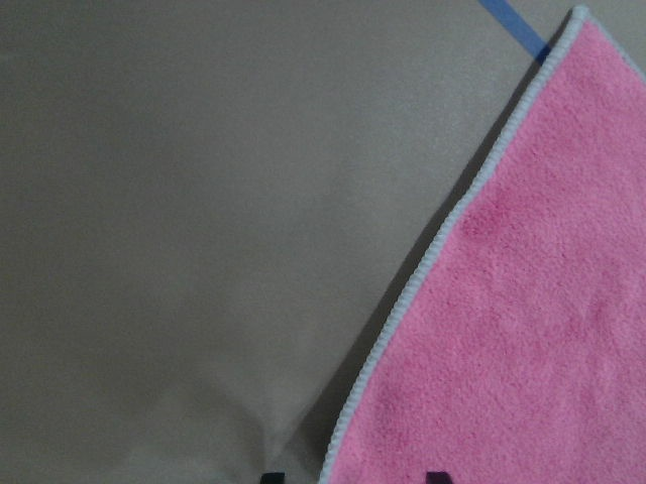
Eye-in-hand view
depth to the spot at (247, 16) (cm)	16
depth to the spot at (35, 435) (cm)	14
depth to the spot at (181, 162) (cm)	16
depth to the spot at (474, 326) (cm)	19
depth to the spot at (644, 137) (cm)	23
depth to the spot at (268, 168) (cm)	17
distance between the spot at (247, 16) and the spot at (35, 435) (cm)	15
